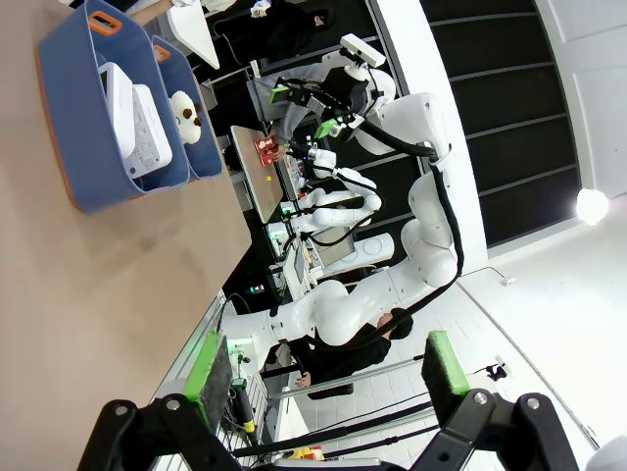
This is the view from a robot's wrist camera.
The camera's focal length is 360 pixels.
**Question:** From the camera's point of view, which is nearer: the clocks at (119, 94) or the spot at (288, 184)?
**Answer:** The clocks at (119, 94).

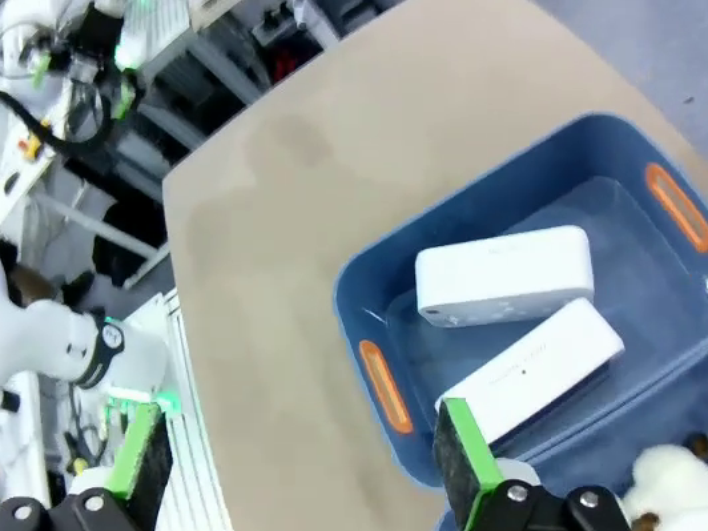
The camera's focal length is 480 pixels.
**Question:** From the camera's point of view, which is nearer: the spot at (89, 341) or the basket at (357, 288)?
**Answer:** The basket at (357, 288).

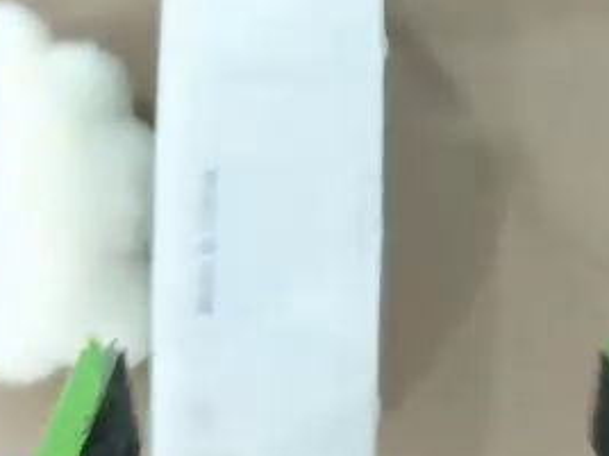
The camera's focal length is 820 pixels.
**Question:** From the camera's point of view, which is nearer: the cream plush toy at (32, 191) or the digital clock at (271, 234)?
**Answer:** The digital clock.

